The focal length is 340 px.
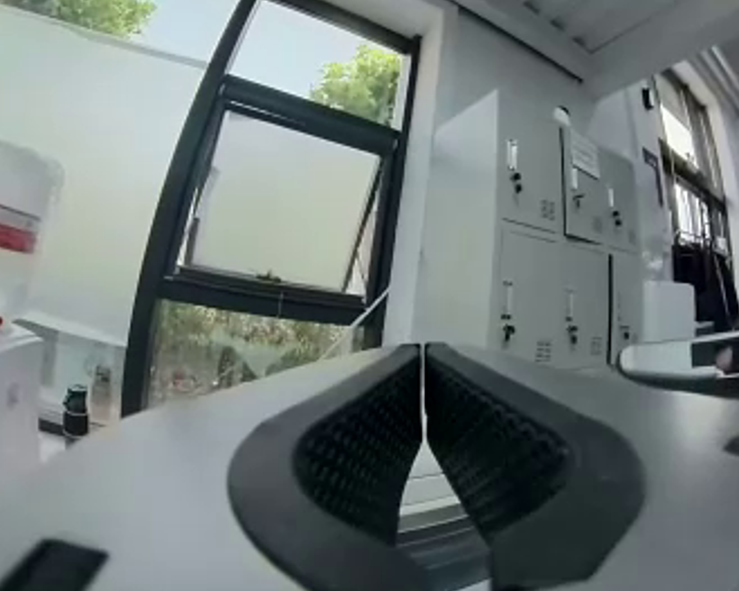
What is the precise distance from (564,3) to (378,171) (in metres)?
1.617

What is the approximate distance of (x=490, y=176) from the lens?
0.936 meters

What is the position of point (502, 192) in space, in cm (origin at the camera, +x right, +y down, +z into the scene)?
(39.2, -29.3, 92.0)

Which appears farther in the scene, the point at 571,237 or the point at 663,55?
the point at 663,55

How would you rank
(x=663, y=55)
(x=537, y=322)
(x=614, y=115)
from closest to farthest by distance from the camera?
1. (x=537, y=322)
2. (x=663, y=55)
3. (x=614, y=115)

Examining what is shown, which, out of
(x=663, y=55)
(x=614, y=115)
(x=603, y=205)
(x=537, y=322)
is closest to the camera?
(x=537, y=322)

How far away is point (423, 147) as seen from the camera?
4.535 feet

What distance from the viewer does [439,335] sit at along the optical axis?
44.43 inches

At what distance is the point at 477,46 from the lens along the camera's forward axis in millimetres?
1436

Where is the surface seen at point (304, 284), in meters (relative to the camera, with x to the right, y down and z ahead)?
(-0.317, -0.049, 1.697)

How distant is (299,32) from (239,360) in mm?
1616

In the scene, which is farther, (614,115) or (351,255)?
(614,115)

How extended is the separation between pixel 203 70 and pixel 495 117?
1298 mm

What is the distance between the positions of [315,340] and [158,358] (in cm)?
65.6

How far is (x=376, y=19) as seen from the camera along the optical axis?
1.465m

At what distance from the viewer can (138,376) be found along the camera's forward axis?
1.227m

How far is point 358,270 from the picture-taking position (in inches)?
69.61

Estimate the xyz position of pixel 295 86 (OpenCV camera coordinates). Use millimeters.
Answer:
(-396, -984, 1434)

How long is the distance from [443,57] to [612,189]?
102.0cm

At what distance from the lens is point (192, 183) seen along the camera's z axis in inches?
49.18

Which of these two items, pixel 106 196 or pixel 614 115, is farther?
pixel 614 115

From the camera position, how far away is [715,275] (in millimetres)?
1962

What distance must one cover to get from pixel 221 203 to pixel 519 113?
4.311 ft
